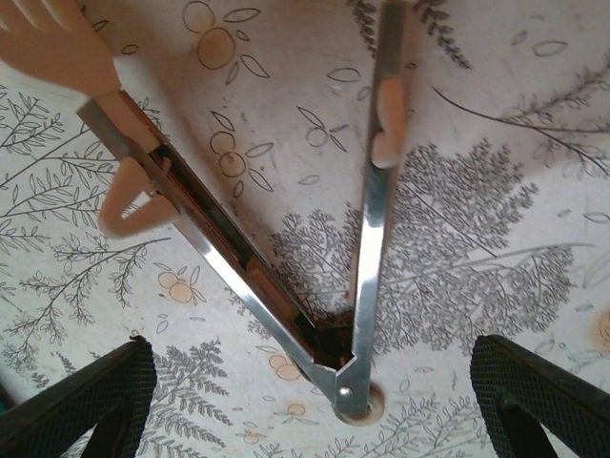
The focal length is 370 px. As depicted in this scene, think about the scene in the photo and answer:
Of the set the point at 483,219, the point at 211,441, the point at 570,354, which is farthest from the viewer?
the point at 211,441

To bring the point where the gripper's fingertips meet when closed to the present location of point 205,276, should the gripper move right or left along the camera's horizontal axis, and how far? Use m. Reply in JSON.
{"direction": "left", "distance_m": 0.043}

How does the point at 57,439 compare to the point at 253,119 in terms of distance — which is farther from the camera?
the point at 253,119

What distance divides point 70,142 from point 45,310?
0.083 meters

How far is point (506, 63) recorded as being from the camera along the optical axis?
10.9 centimetres

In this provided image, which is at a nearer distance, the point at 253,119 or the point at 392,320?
the point at 253,119

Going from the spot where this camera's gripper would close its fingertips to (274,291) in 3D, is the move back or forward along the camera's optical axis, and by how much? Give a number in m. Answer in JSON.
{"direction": "forward", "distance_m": 0.040}

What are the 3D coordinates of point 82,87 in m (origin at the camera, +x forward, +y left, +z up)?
(0.095, 0.058, 0.037)

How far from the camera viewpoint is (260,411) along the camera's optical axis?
0.589ft

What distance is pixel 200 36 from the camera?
0.114 meters

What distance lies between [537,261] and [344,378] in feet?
0.277

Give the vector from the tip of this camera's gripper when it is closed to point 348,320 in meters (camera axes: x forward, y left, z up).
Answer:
(0.056, -0.015, -0.004)

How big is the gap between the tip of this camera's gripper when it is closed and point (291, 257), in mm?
53

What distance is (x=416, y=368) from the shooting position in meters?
0.160

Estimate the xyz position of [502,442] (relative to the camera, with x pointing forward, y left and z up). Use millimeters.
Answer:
(82, -44, -47)

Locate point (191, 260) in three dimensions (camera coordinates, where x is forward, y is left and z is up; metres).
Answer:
(0.148, 0.046, -0.011)

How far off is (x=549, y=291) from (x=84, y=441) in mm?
241

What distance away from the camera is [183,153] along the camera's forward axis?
0.425ft

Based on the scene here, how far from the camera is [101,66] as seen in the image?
9.9 cm

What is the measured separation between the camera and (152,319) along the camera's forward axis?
0.531 feet

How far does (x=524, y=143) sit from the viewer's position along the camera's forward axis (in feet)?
0.385

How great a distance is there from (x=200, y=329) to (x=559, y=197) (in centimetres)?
14.7

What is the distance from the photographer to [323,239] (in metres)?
0.138

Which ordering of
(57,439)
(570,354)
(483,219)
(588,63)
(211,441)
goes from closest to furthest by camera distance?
1. (57,439)
2. (588,63)
3. (483,219)
4. (570,354)
5. (211,441)

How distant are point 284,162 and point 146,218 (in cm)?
4.8

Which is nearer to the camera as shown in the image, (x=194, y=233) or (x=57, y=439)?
(x=57, y=439)

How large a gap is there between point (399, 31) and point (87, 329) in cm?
17.5
